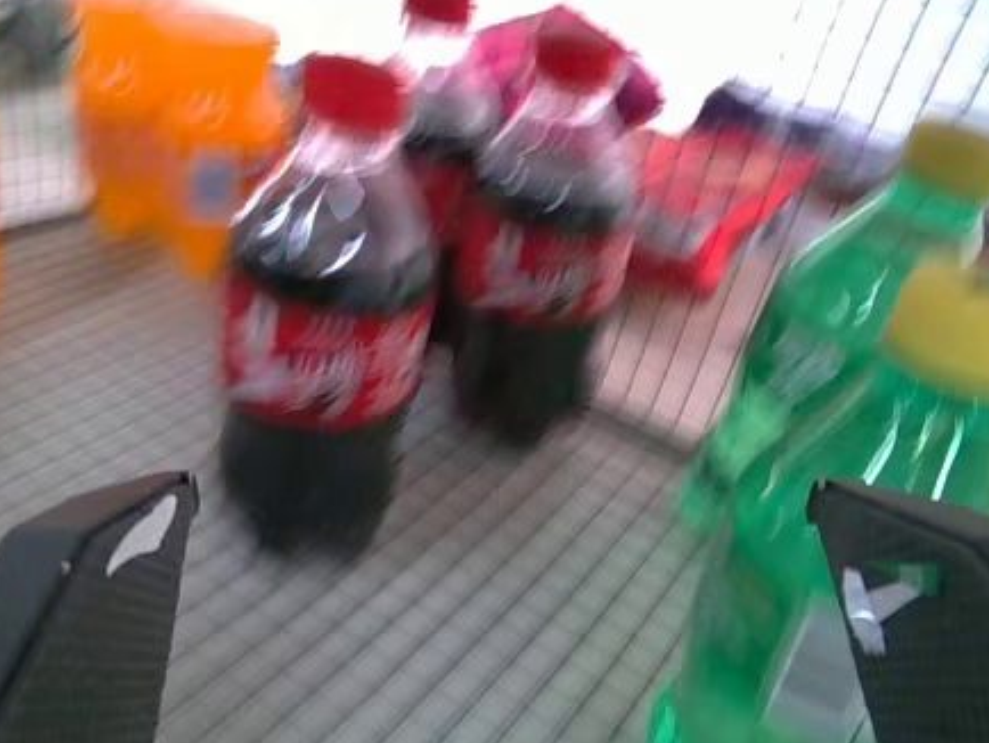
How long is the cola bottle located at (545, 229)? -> roughly 6.0 inches
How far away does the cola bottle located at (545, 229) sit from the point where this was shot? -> roughly 12.3 inches
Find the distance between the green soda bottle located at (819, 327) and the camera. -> roughly 10.9 inches
